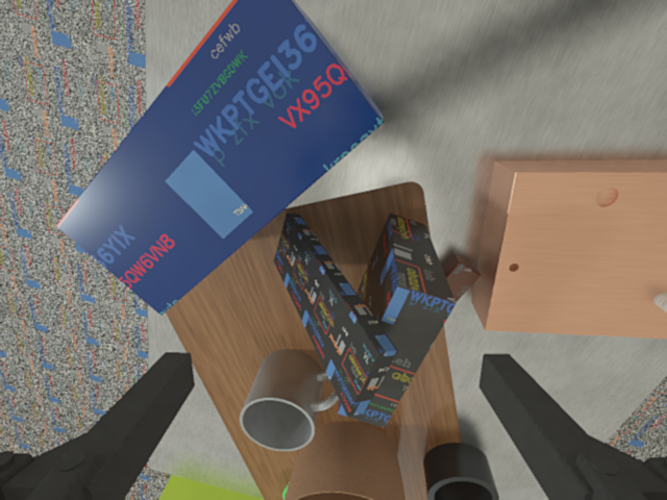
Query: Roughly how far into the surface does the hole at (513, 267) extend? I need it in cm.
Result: 0.6 centimeters.
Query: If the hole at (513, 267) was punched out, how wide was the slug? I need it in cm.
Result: 0.9 centimeters.
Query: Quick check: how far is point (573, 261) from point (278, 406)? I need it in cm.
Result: 38.5 centimeters.
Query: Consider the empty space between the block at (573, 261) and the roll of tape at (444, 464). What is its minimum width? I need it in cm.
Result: 23.5 centimeters.
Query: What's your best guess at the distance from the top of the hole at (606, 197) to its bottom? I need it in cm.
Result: 0.3 centimeters.
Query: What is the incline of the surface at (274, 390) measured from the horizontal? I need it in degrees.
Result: 90°.
